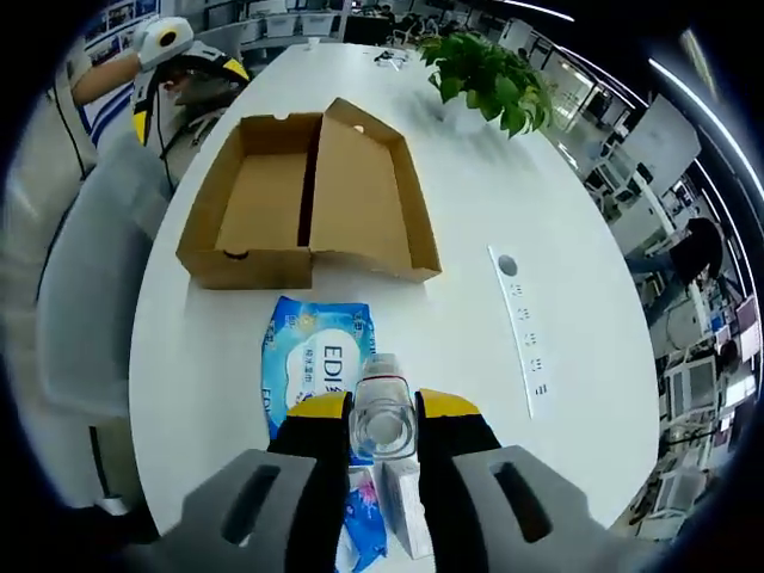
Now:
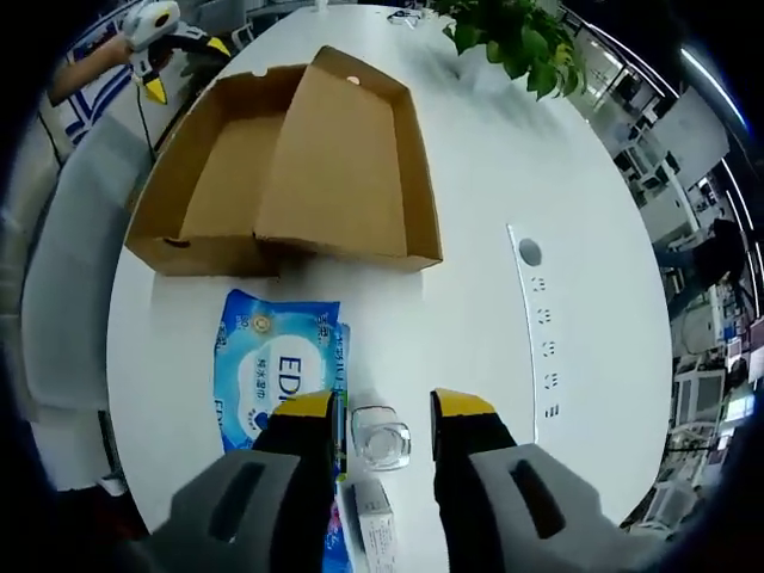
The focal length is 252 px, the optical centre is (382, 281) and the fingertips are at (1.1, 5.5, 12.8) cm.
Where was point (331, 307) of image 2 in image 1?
[362, 307]
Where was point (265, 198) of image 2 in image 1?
[313, 221]
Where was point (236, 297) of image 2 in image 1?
[285, 301]
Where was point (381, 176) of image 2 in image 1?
[388, 208]
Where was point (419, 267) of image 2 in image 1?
[422, 278]
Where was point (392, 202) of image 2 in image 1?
[398, 225]
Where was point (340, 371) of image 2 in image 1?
[374, 355]
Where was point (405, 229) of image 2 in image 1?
[409, 248]
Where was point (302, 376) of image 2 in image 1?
[343, 361]
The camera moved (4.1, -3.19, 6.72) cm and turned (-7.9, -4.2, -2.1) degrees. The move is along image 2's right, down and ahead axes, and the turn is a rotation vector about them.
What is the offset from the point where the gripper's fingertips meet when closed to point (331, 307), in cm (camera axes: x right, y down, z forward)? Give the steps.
In image 1: (362, 307)
Lens distortion: small
Corrected for the turn = (362, 307) rotated by (7.9, 4.2, 2.1) degrees = (380, 272)
Parallax in x = 380 - 331 = 49 px
Pixels from centre = 380 - 382 = -2 px
Depth = (focal length * move right - pixels from centre * move ahead) / parallax = (252 * 4.1 - (-2) * 6.72) / 49 = (1033.2 - (-13.44)) / 49 = 1046.64 / 49 = 21.4 cm
Right of the camera = (x - centre x) * depth / focal length = (331 - 382) * 21.4 / 252 = -4.3 cm
Down from the camera = (y - centre y) * depth / focal length = (307 - 281) * 21.4 / 252 = 2.2 cm
Offset = (right, down, depth) - fingertips = (-4.3, 2.2, 21.4) - (1.1, 5.5, 12.8) = (-5.4, -3.3, 8.6) cm
Between the fingers? no
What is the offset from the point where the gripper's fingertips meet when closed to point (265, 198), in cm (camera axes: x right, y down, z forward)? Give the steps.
In image 1: (313, 221)
Lens distortion: too large to triangulate
Depth by eye ~ 17.2 cm
Right of the camera ~ -9.1 cm
Down from the camera ~ -6.4 cm
Offset = (right, down, depth) - fingertips = (-9.1, -6.4, 17.2) - (1.1, 5.5, 12.8) = (-10.2, -11.9, 4.4) cm
Between the fingers? no
